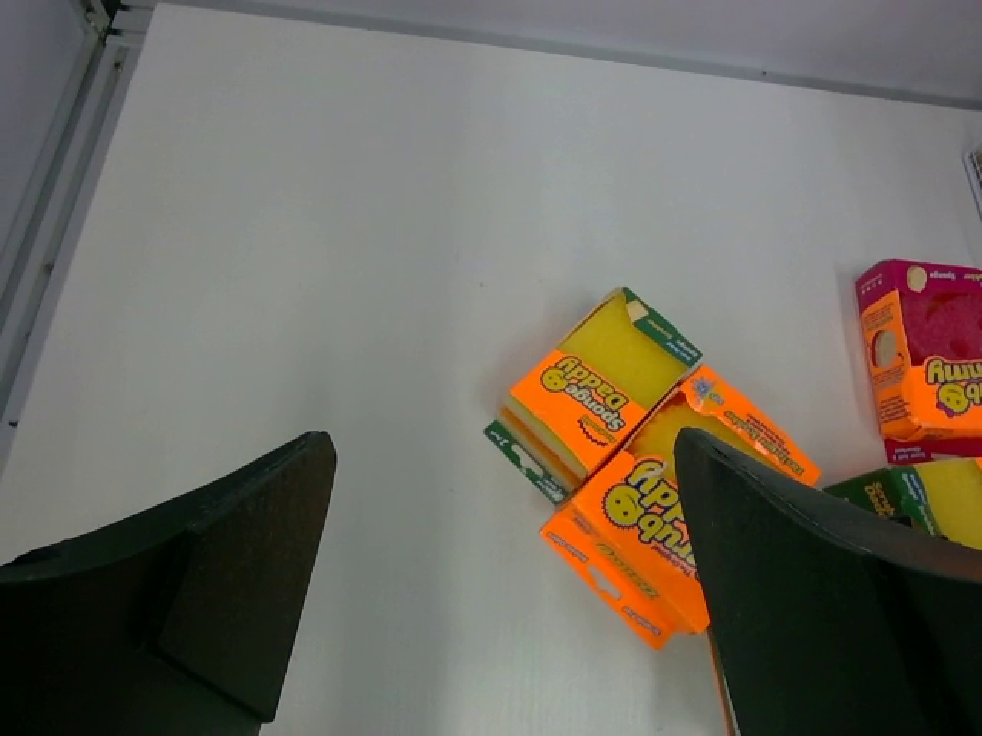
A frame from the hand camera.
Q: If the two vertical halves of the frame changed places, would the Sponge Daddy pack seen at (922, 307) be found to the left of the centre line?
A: yes
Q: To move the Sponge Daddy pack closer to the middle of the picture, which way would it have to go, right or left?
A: left
